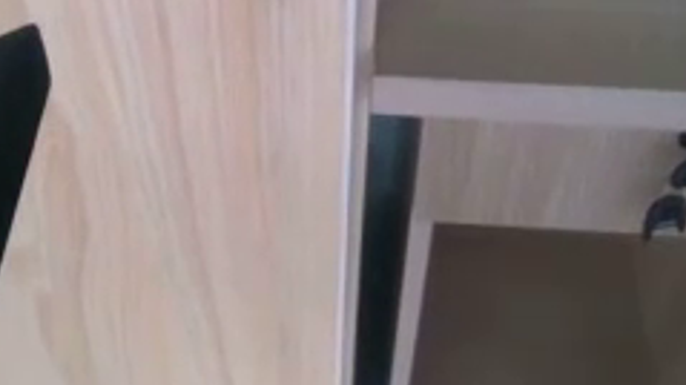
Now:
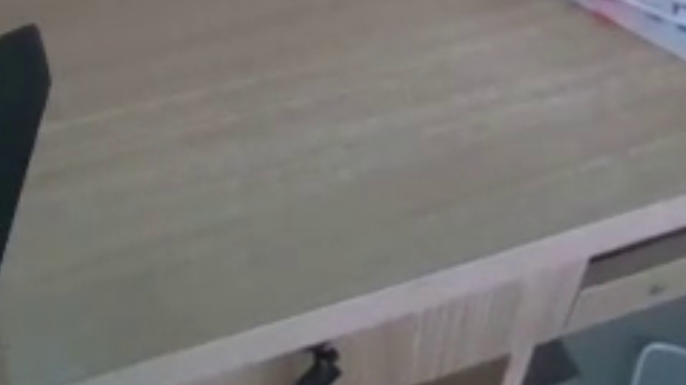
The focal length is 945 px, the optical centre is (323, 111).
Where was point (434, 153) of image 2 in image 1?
out of view
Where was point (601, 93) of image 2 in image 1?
out of view
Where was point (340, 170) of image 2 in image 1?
out of view
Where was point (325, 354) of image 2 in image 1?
out of view
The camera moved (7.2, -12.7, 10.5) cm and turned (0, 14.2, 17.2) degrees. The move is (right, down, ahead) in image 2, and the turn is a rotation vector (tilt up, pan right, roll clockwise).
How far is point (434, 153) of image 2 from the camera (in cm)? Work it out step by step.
Match in image 1: out of view, so can't triangulate
Depth ≈ 42.8 cm
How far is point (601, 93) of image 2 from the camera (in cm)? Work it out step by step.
Match in image 1: out of view, so can't triangulate
Depth ≈ 45.1 cm
